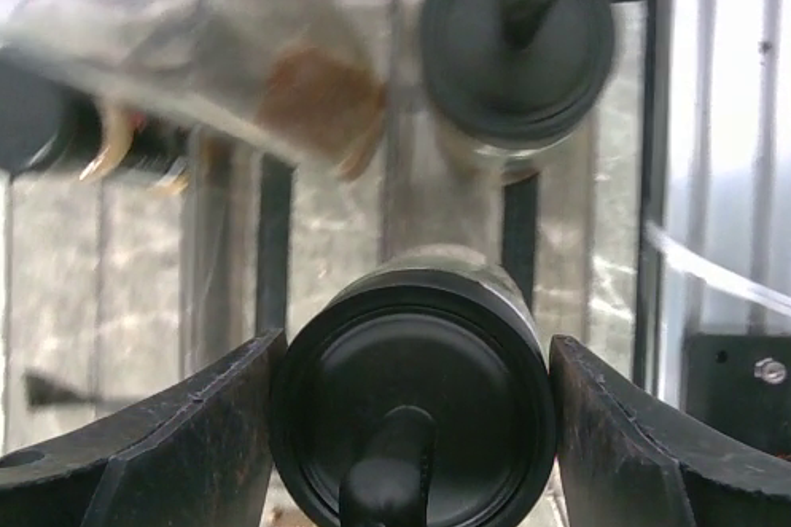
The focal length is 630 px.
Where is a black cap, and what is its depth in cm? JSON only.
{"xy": [516, 23], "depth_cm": 16.4}
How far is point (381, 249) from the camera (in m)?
0.30
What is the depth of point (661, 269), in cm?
29.3
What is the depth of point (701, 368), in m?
0.29
